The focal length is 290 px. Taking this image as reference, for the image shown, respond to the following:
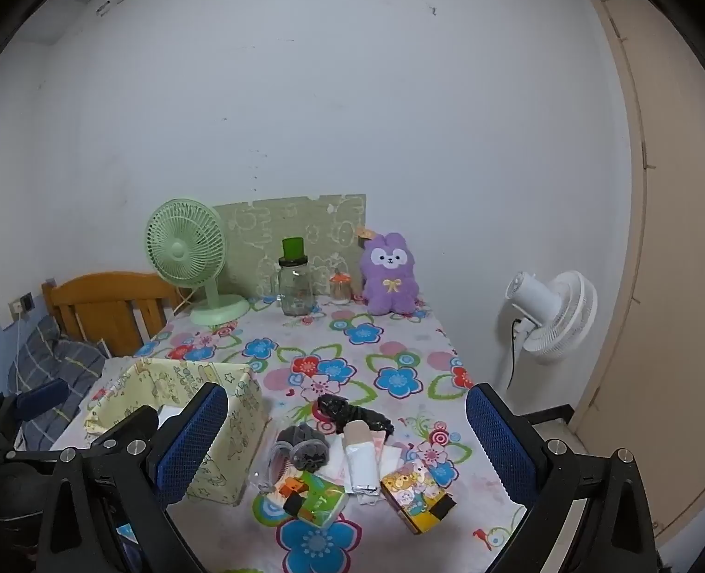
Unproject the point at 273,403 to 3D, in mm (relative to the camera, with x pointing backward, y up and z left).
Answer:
(-404, -180, 122)

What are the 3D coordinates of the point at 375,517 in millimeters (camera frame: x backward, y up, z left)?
(-225, -240, -26)

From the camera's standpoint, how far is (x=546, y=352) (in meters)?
0.620

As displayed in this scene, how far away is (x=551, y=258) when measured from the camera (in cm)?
80.3

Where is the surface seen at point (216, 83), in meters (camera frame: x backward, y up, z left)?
(-0.609, 0.604, 0.391)

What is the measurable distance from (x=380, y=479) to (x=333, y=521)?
68 mm

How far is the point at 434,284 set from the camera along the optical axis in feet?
2.728

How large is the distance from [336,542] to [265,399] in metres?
0.260

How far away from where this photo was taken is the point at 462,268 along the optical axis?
0.817m

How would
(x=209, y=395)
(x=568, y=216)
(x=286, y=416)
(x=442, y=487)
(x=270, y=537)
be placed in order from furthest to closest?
(x=568, y=216) → (x=286, y=416) → (x=442, y=487) → (x=270, y=537) → (x=209, y=395)

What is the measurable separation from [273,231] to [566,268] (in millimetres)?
998

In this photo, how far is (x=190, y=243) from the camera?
55.2cm

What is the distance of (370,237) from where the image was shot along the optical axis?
76.1 cm

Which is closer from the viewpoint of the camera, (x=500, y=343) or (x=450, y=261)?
(x=450, y=261)

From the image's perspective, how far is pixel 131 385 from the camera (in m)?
0.306

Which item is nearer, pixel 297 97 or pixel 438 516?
pixel 438 516

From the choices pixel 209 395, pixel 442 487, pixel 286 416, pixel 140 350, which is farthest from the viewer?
pixel 140 350

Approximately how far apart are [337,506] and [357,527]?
3.4cm

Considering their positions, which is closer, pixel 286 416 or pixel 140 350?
pixel 286 416

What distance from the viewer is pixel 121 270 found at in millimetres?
784

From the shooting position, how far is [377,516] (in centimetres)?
22.6

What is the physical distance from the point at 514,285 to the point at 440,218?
283mm

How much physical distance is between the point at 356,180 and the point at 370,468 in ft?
2.220
